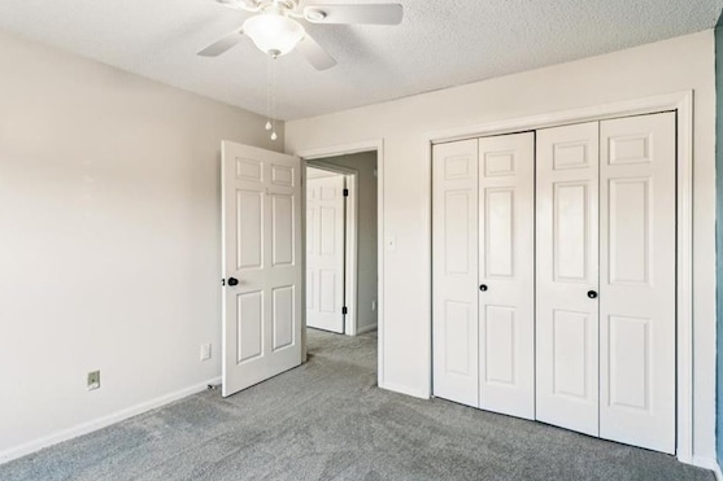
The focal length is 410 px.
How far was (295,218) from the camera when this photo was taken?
383cm

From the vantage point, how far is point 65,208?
2465 millimetres

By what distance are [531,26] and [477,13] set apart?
13.9 inches

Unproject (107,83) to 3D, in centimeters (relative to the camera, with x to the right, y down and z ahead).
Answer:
(-167, -103, 266)

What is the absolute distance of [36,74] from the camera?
7.71 ft

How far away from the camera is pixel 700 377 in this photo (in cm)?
223

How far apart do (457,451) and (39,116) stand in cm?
312

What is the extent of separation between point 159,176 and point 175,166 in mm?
162

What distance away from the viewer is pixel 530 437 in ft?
8.42

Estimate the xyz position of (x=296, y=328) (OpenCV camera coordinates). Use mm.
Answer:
(-617, 835, 3878)

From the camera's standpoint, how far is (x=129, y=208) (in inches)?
110

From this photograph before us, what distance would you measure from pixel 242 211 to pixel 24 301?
1.48 meters

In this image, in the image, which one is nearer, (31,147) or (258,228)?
(31,147)

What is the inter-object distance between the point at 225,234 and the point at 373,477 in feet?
6.50

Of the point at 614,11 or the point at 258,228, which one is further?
the point at 258,228

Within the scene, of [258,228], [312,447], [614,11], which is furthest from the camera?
[258,228]

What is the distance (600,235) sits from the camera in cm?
252

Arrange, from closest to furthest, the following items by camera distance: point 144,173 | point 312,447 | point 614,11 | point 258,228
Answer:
1. point 614,11
2. point 312,447
3. point 144,173
4. point 258,228

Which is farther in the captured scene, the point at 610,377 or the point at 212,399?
the point at 212,399

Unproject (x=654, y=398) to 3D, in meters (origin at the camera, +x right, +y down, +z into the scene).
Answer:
(1.71, 0.92, 2.39)

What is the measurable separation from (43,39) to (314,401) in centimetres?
289

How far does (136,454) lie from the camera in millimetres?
2346

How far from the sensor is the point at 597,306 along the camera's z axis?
255 cm
